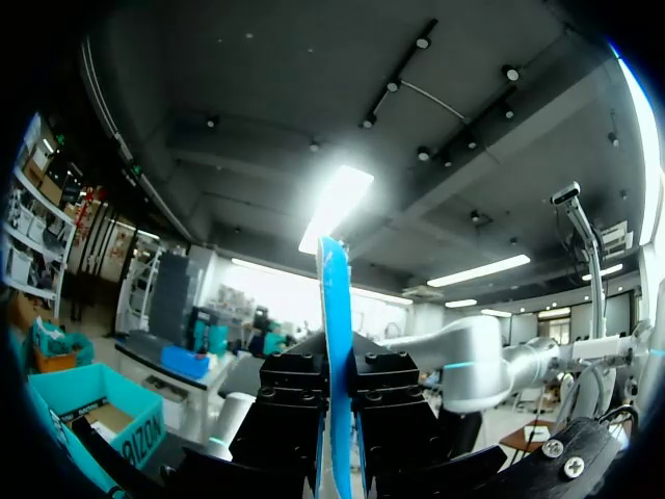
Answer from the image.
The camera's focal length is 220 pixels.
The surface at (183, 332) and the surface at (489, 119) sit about 304 centimetres from each other.
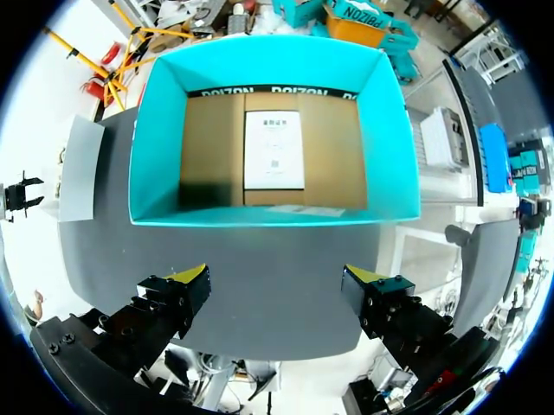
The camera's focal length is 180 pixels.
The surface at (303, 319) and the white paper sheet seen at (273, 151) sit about 37 centimetres from each other.
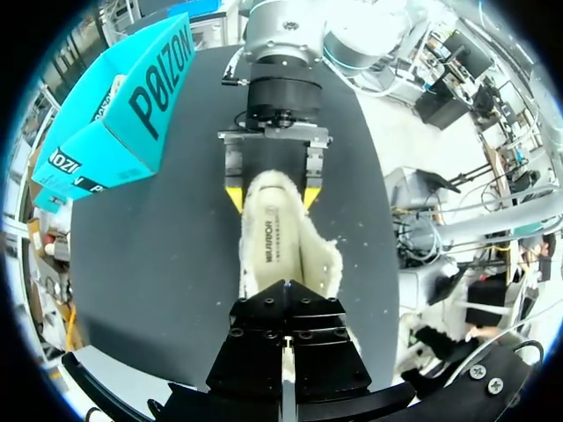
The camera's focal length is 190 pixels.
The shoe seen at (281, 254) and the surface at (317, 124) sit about 24 centimetres from each other.
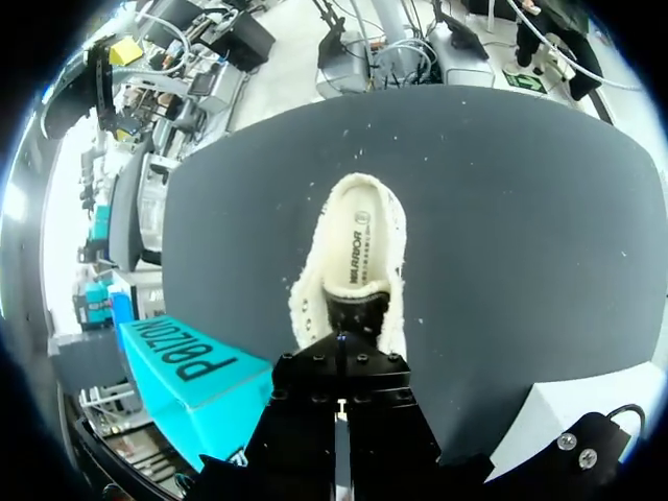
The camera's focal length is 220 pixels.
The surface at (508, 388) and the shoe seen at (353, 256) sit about 25 centimetres from each other.
